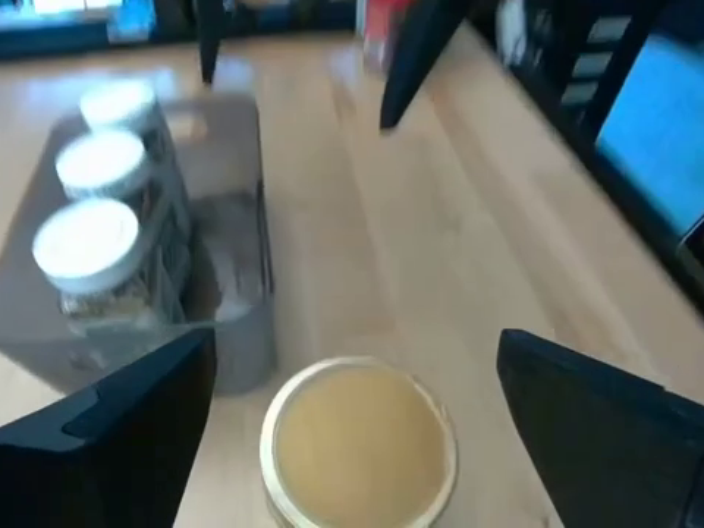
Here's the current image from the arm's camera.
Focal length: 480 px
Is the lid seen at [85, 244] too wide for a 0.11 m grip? no
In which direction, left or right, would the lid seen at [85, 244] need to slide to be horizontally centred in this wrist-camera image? right
